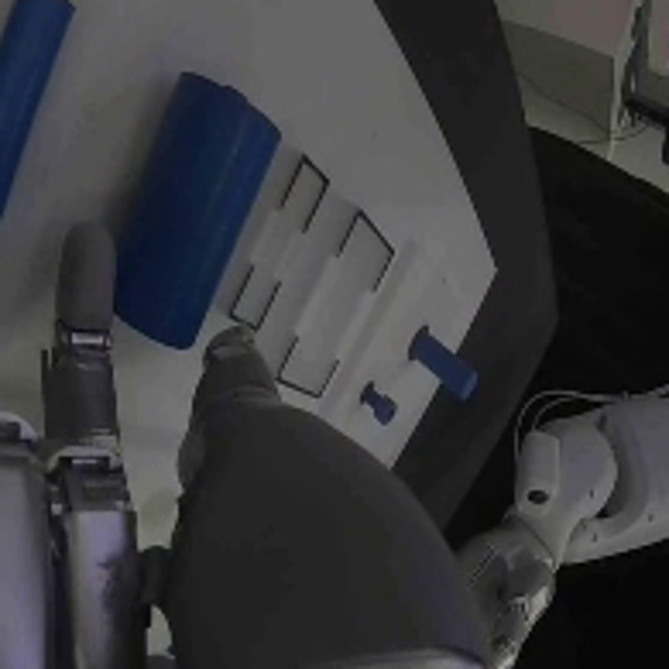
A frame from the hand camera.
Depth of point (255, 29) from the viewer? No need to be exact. ~14 centimeters.
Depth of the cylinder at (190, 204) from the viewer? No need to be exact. ~12 centimeters.
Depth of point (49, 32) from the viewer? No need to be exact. ~8 centimeters.
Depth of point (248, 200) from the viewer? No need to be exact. ~13 centimeters.
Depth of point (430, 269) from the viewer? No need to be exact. ~29 centimeters.
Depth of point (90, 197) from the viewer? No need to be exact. ~12 centimeters.
